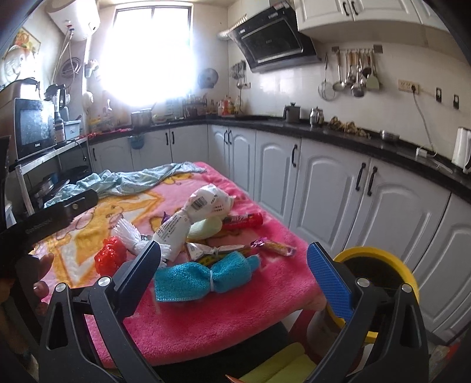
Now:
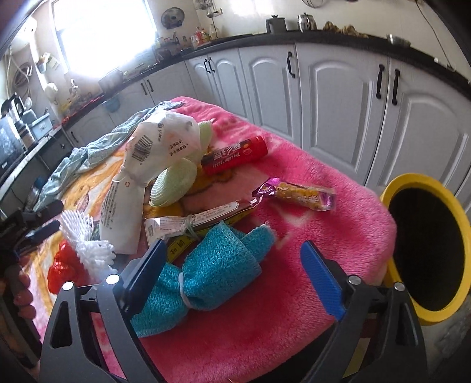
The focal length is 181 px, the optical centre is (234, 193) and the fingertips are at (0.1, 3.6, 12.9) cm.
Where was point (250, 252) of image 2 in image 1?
[249, 264]
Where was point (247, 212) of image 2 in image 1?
[247, 251]
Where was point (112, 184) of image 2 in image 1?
[175, 216]
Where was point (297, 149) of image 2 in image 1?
[280, 224]
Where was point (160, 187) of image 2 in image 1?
[199, 227]
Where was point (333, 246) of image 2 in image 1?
[290, 274]
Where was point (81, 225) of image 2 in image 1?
[135, 232]
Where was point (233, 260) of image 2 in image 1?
[241, 265]
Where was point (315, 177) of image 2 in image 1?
[287, 240]
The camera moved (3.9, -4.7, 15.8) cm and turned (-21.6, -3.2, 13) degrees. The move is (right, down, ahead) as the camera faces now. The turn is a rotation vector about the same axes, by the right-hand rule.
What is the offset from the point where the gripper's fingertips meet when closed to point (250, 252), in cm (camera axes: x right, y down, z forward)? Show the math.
Match in image 1: (249, 264)
Lens distortion: too large to triangulate
Depth ≈ 13.4 cm
Right of the camera ≈ 1.3 cm
Down from the camera ≈ 4.5 cm
Offset = (right, down, depth) − fingertips = (1.3, 4.5, 13.4) − (0.1, 3.6, 12.9) = (1.2, 0.9, 0.5) cm
Between the fingers? yes
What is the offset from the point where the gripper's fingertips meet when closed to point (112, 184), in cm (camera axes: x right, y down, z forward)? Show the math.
Match in image 1: (175, 216)
Lens distortion: too large to triangulate
Depth ≈ 16.0 cm
Right of the camera ≈ -12.9 cm
Down from the camera ≈ -0.9 cm
Offset = (right, down, depth) − fingertips = (-12.9, -0.9, 16.0) − (0.1, 3.6, 12.9) = (-13.0, -4.5, 3.1) cm
Between the fingers? no
